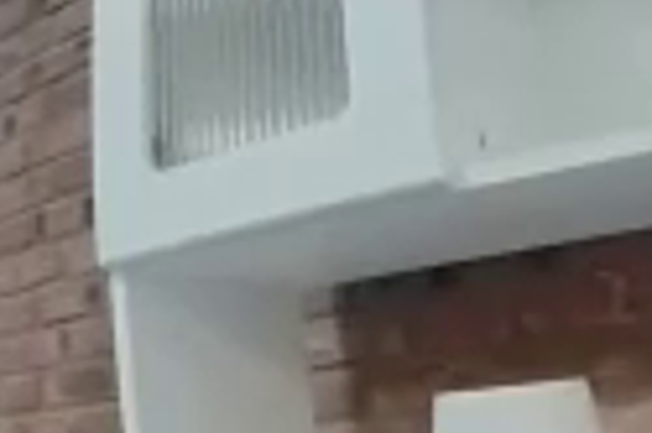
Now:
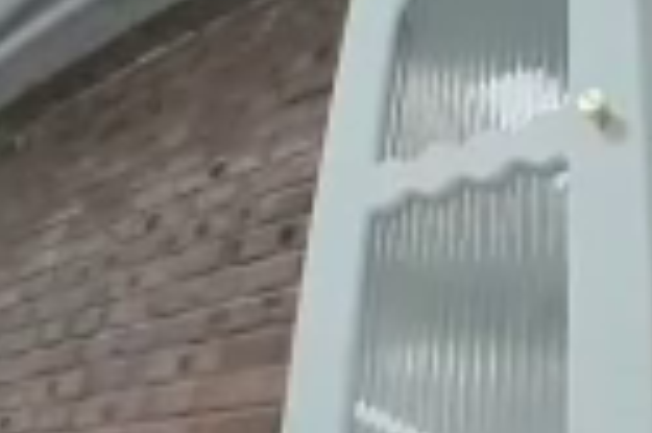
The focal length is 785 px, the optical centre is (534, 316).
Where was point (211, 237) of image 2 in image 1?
out of view
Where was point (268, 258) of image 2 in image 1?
[75, 1]
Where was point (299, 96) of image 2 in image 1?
out of view
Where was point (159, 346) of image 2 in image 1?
out of view
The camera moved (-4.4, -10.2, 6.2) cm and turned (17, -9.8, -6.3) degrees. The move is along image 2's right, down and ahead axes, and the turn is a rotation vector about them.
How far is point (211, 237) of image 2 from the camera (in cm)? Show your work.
In image 1: out of view, so can't triangulate
Depth by eye ~ 128.6 cm
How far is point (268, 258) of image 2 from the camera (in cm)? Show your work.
In image 1: (75, 1)
Lens distortion: too large to triangulate
Depth by eye ~ 119.3 cm
